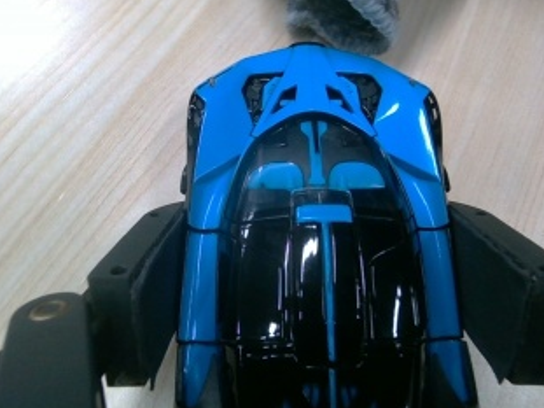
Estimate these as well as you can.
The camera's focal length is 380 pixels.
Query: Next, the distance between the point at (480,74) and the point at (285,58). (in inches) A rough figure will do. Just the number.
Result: 3
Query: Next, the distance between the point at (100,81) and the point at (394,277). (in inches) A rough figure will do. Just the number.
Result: 5
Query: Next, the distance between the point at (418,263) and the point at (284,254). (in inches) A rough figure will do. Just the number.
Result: 1
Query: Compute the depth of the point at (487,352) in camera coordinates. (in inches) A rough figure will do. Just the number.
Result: 3
